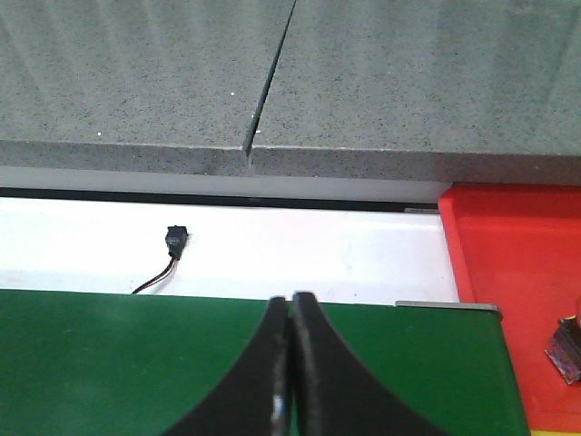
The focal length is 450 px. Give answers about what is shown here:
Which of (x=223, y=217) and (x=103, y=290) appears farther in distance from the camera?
(x=223, y=217)

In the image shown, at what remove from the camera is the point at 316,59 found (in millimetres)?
608

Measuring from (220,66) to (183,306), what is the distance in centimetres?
36.5

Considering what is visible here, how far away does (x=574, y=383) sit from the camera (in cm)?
36.6

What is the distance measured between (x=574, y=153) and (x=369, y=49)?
30.0 centimetres

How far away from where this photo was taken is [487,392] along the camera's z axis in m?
0.300

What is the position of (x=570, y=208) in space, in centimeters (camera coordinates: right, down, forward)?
(30.2, 0.1, 48.2)

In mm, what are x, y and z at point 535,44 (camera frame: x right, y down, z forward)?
(334, -220, 609)

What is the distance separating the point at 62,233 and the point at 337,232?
0.320 metres

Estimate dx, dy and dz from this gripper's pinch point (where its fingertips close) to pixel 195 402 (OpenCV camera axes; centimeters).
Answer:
(-6.5, 10.0, 18.7)

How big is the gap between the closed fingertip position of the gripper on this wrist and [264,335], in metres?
0.029

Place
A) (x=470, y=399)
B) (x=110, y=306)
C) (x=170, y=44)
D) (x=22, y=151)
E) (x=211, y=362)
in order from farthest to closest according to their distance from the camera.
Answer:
(x=170, y=44) → (x=22, y=151) → (x=110, y=306) → (x=211, y=362) → (x=470, y=399)

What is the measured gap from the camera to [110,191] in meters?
0.564

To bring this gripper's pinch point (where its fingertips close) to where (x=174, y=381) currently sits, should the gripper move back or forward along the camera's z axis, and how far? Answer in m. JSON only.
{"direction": "forward", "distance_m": 0.198}

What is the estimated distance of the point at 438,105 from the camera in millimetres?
509

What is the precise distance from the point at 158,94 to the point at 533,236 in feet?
1.516

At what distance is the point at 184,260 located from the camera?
487 mm

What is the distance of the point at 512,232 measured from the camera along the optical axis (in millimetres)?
488

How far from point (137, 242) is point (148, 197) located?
74 mm

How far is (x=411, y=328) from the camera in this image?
0.335m

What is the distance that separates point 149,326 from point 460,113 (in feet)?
1.266

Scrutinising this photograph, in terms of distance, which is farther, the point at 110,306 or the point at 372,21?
the point at 372,21

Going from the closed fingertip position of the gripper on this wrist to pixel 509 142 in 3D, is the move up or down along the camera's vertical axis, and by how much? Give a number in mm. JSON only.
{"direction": "up", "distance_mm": 98}

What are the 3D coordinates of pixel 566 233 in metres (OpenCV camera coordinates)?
(0.298, 0.028, 0.483)

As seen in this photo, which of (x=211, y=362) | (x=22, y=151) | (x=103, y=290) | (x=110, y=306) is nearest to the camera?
(x=211, y=362)

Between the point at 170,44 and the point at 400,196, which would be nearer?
the point at 400,196

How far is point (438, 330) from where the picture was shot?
0.333 metres
